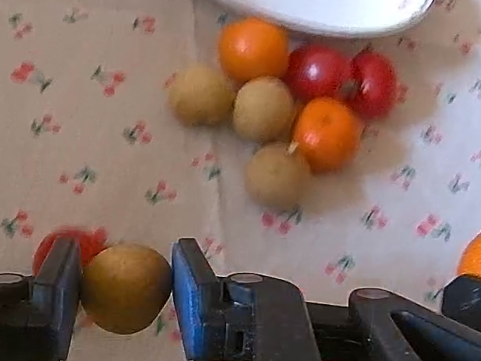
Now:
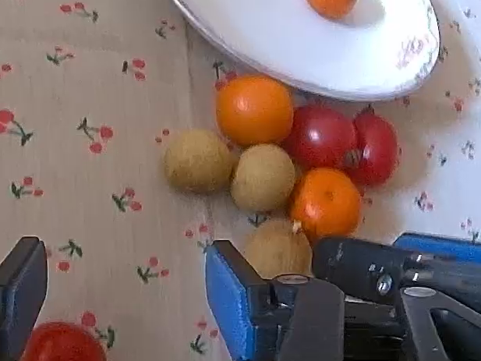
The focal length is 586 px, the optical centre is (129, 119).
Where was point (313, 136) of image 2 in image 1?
[312, 71]
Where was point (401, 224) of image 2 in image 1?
[407, 155]
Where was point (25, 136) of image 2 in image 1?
[44, 83]
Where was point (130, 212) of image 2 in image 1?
[140, 144]
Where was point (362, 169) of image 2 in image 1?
[361, 99]
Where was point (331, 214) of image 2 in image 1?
[329, 136]
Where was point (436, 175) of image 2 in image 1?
[444, 111]
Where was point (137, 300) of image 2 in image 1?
[146, 219]
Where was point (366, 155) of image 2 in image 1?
[365, 87]
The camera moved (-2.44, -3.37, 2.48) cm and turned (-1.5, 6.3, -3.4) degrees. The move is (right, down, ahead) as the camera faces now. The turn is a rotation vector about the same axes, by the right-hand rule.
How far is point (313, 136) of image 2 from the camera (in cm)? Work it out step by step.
Same point in image 1: (312, 71)
Lens distortion: too large to triangulate
Depth ≈ 25.1 cm
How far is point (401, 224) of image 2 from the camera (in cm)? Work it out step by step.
Same point in image 1: (407, 155)
Lens distortion: too large to triangulate
Depth ≈ 26.4 cm
